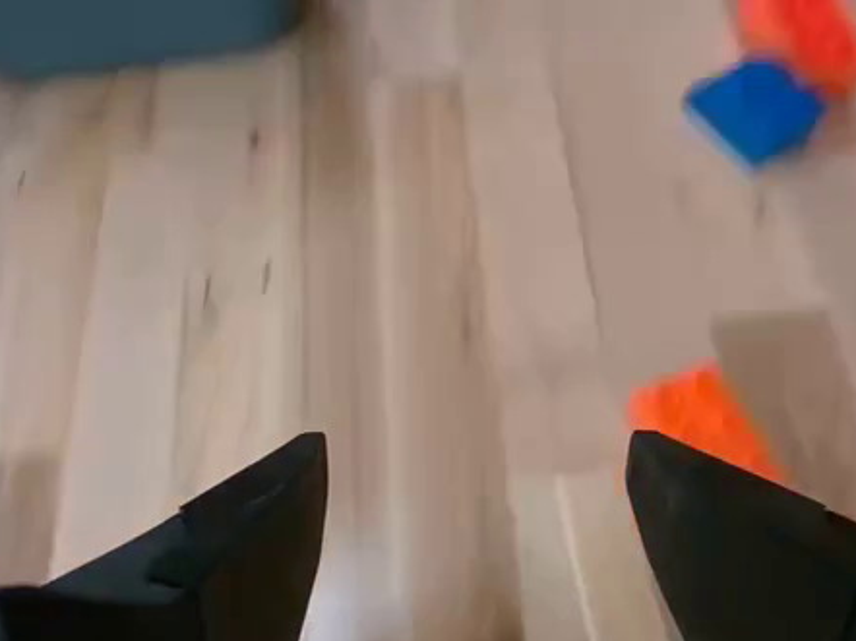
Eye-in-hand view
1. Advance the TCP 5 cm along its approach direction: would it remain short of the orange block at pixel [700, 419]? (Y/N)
Y
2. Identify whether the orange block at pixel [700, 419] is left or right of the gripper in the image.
right
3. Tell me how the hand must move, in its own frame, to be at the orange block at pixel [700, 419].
right by 8.8 cm; down by 4.1 cm; forward by 10.3 cm
